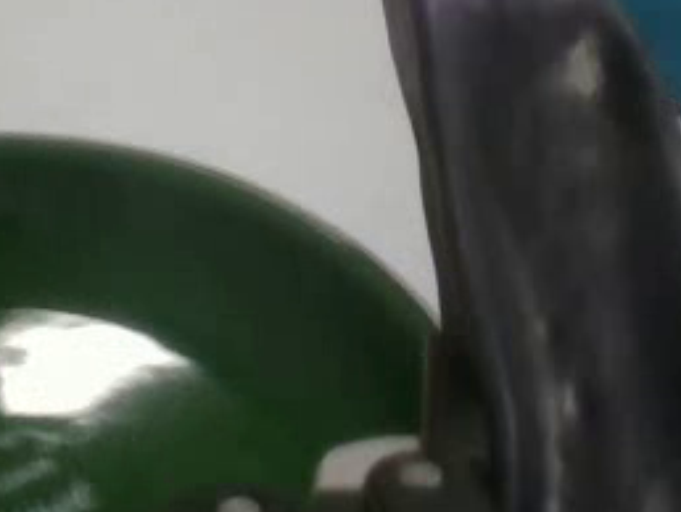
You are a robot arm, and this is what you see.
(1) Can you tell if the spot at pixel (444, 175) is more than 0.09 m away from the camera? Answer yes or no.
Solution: yes
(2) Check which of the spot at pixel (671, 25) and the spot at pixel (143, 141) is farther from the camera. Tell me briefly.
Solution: The spot at pixel (671, 25) is further away.
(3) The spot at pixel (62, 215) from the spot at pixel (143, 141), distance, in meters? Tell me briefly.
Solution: Roughly 0.070 m in a straight line.
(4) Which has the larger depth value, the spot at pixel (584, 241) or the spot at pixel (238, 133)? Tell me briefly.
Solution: The spot at pixel (238, 133) sits farther back.
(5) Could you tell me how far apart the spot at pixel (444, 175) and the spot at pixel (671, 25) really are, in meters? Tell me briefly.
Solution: I get 1.123 m.
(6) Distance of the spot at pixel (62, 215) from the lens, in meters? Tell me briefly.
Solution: That's 0.423 m.
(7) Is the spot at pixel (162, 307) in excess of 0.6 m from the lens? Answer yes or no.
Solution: no
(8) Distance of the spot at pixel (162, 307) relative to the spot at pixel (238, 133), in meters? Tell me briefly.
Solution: Approximately 0.098 m.
